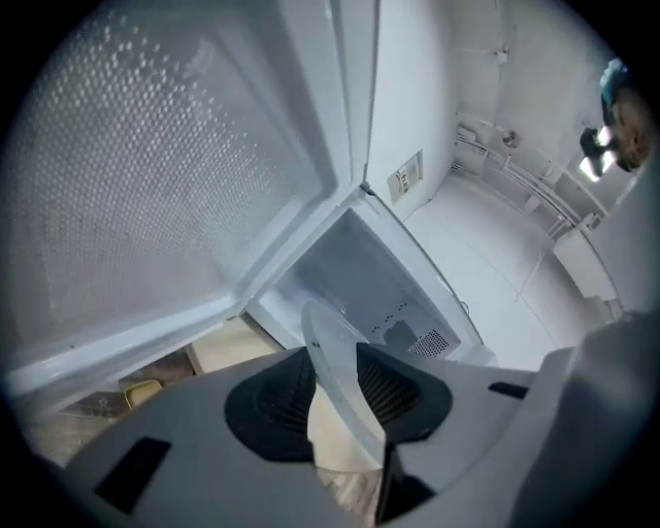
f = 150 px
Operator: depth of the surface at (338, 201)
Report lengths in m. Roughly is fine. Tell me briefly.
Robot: From where the picture was taken, the surface at (338, 201) is about 0.15 meters away.
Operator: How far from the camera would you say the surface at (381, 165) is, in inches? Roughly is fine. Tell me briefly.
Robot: Measured from the camera, the surface at (381, 165) is 45 inches away.
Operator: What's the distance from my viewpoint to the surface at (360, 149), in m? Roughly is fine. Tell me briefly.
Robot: The z-distance from the camera to the surface at (360, 149) is 0.10 meters.
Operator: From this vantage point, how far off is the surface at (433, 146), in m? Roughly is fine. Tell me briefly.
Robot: The estimated depth of the surface at (433, 146) from the camera is 1.27 meters.
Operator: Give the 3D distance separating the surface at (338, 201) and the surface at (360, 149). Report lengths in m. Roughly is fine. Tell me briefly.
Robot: The distance of the surface at (338, 201) from the surface at (360, 149) is about 0.06 meters.
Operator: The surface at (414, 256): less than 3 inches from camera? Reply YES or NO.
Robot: NO.
